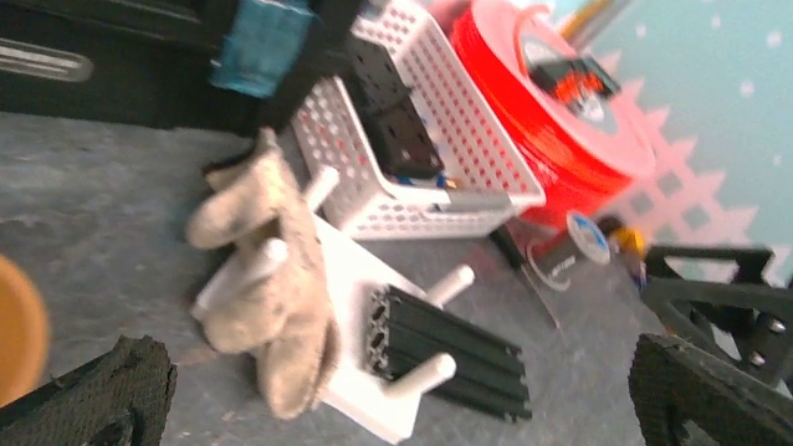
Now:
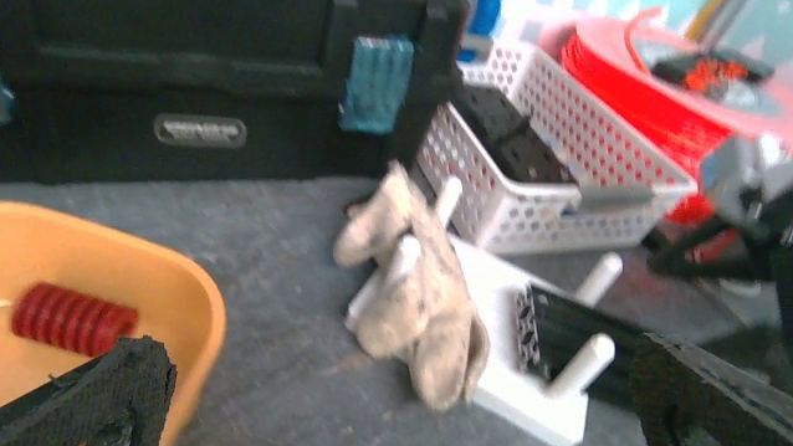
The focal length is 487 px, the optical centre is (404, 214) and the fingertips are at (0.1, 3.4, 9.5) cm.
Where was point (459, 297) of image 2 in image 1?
[318, 297]
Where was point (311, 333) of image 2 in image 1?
[151, 322]
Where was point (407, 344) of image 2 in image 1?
[258, 344]
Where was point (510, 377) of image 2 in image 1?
[354, 374]
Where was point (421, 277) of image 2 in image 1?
[283, 278]
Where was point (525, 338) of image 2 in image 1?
[375, 339]
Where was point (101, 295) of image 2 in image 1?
out of view
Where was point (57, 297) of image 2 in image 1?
out of view
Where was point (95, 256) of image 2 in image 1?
out of view
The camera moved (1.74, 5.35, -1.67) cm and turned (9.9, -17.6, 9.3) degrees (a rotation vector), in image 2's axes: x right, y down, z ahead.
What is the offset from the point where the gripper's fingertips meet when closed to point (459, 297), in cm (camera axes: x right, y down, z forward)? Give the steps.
Same point in image 1: (318, 297)
Lens distortion: small
Corrected for the turn = (318, 297) rotated by (-9.9, 17.6, -9.3) degrees = (490, 388)
Disparity in y = 388 − 297 = 91 px
Pixels from centre = 388 − 214 = 174 px
Depth = (focal length × move down − pixels from centre × move ahead) ÷ disparity = (487 × 5.35 − 174 × (-1.67)) ÷ 91 = (2605.45 − (-290.58)) ÷ 91 = 2896.03 ÷ 91 = 31.8 cm
Right of the camera = (x − centre x) × depth ÷ focal length = (459 − 404) × 31.8 ÷ 487 = 3.6 cm
Down from the camera = (y − centre y) × depth ÷ focal length = (297 − 214) × 31.8 ÷ 487 = 5.4 cm
From the fingertips = (right, down, depth) − fingertips = (3.6, 5.4, 31.8) − (0.1, 3.4, 9.5) = (3.5, 2.0, 22.3) cm
Would closing now pinch that exact spot? no
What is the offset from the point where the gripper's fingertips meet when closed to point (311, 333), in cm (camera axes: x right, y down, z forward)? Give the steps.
Same point in image 1: (151, 322)
Lens distortion: small
Corrected for the turn = (151, 322) rotated by (-9.9, 17.6, -9.3) degrees = (336, 426)
Disparity in y = 426 − 333 = 93 px
Pixels from centre = 426 − 214 = 212 px
Depth = (focal length × move down − pixels from centre × move ahead) ÷ disparity = (487 × 5.35 − 212 × (-1.67)) ÷ 93 = (2605.45 − (-354.04)) ÷ 93 = 2959.49 ÷ 93 = 31.8 cm
Right of the camera = (x − centre x) × depth ÷ focal length = (311 − 404) × 31.8 ÷ 487 = -6.1 cm
Down from the camera = (y − centre y) × depth ÷ focal length = (333 − 214) × 31.8 ÷ 487 = 7.8 cm
From the fingertips = (right, down, depth) − fingertips = (-6.1, 7.8, 31.8) − (0.1, 3.4, 9.5) = (-6.2, 4.4, 22.3) cm
Would closing now pinch that exact spot? no
